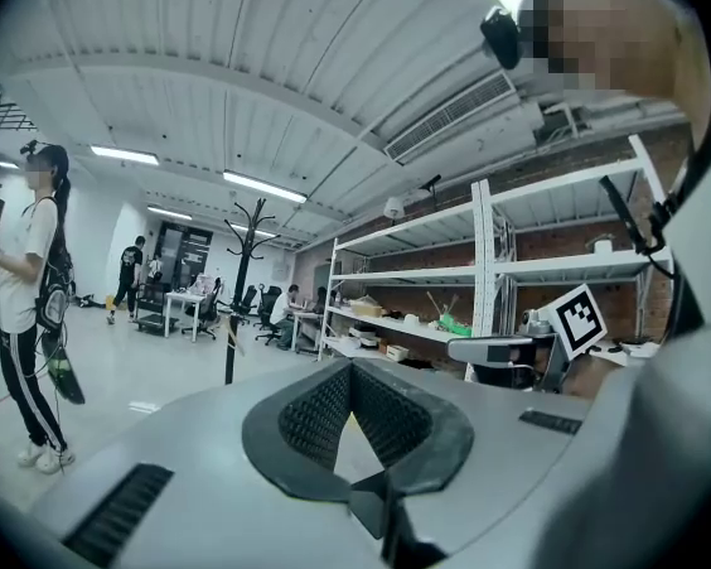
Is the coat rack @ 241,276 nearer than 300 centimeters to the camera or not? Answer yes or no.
Yes.
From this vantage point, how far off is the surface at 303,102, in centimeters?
118.7 centimeters.
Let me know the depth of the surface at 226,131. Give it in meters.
1.539 meters.
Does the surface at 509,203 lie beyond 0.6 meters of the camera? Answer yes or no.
Yes.
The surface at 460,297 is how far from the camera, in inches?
67.2 inches.
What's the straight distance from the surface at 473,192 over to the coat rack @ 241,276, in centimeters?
156.5 centimeters.
